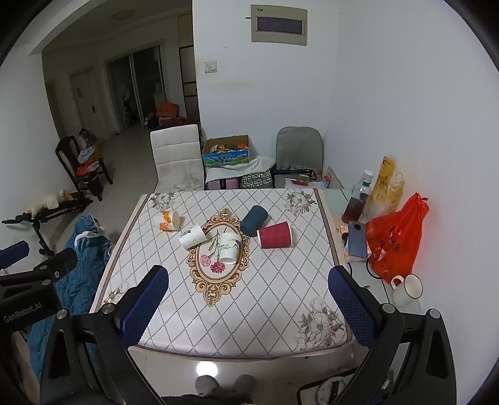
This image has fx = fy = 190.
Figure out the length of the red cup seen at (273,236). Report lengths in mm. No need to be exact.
Approximately 110 mm
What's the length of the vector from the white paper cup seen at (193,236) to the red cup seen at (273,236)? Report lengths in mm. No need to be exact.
Approximately 270 mm
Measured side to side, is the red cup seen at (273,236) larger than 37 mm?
Yes
